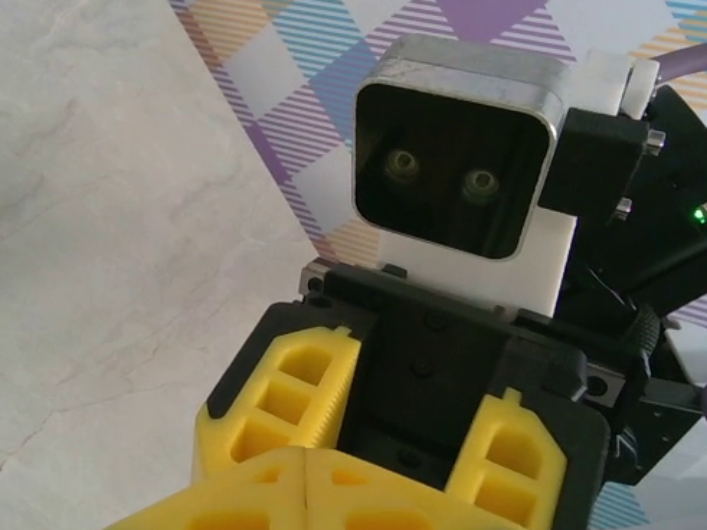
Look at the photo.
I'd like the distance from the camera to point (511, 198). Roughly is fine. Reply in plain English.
In this image, the depth of point (511, 198) is roughly 13 centimeters.

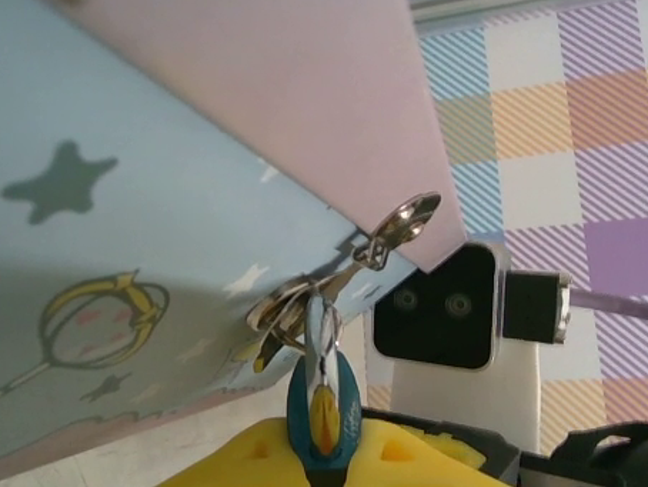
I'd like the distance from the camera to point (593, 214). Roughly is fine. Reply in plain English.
In this image, the depth of point (593, 214) is roughly 64 centimeters.

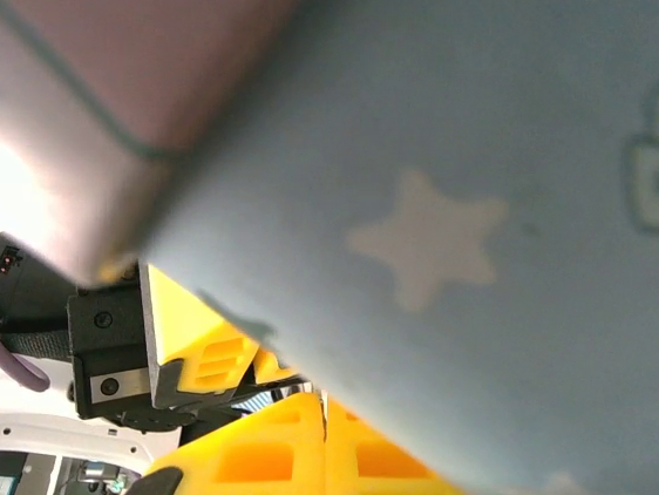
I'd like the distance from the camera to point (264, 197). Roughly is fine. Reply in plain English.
In this image, the depth of point (264, 197) is roughly 4 centimeters.

